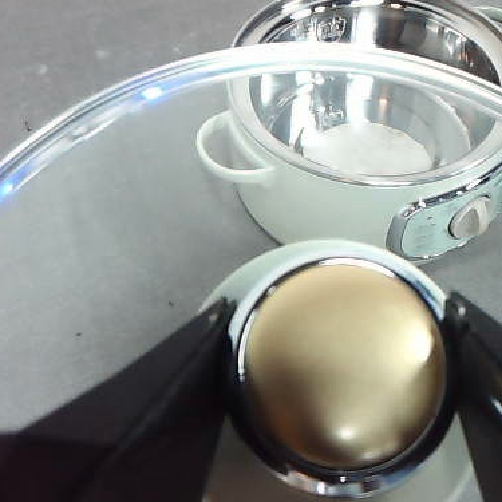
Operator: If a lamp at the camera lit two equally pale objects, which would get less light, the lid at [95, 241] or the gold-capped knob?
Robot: the lid
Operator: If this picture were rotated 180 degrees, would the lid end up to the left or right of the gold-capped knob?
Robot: right
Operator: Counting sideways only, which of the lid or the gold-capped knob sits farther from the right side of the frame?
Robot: the lid
